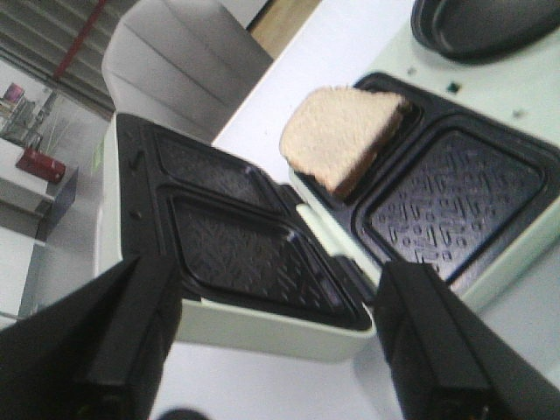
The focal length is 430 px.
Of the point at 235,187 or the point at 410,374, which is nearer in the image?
the point at 410,374

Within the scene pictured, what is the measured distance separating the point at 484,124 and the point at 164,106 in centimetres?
132.2

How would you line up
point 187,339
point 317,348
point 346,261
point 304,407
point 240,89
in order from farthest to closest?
point 240,89 > point 304,407 > point 346,261 > point 317,348 > point 187,339

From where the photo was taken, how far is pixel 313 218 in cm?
38.2

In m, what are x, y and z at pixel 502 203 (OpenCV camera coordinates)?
(0.143, 0.008, 0.278)

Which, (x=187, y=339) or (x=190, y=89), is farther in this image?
(x=190, y=89)

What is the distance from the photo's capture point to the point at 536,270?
30.0 cm

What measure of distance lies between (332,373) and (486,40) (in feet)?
0.99

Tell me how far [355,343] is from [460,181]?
0.14m

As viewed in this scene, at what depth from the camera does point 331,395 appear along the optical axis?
1.235 ft

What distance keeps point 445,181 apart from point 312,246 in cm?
11.0

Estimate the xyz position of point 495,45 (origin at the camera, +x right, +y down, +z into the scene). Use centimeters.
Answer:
(16.1, -10.9, 32.5)

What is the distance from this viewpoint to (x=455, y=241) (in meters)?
0.29

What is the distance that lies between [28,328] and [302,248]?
10.00 inches

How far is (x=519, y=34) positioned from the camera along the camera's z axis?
1.023ft

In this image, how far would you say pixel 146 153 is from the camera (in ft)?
1.05

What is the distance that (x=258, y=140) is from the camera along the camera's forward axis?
0.69 m

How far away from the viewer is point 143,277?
0.329 feet

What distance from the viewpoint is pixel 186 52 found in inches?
57.45

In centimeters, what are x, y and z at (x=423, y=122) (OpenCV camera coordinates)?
(11.9, -5.7, 35.8)

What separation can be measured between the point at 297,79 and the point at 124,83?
3.046ft

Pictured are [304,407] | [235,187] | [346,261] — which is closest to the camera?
[346,261]
